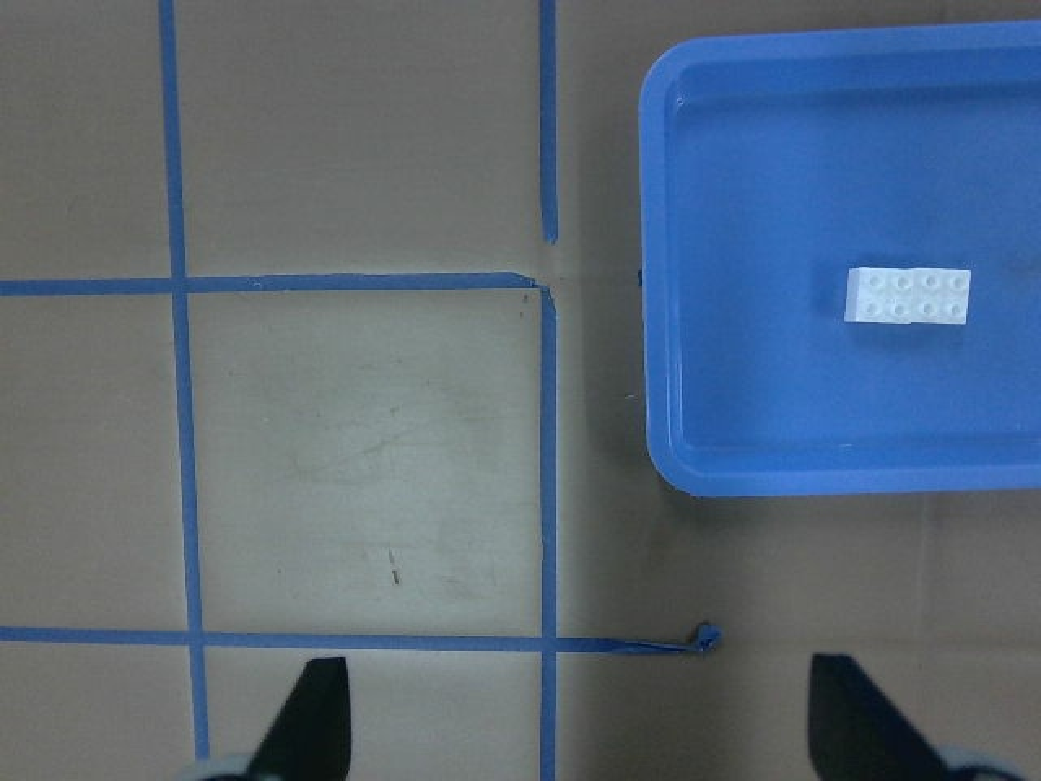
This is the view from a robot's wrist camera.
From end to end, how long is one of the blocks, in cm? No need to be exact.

7 cm

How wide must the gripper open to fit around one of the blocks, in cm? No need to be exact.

3 cm

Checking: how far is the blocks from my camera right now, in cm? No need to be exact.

44 cm

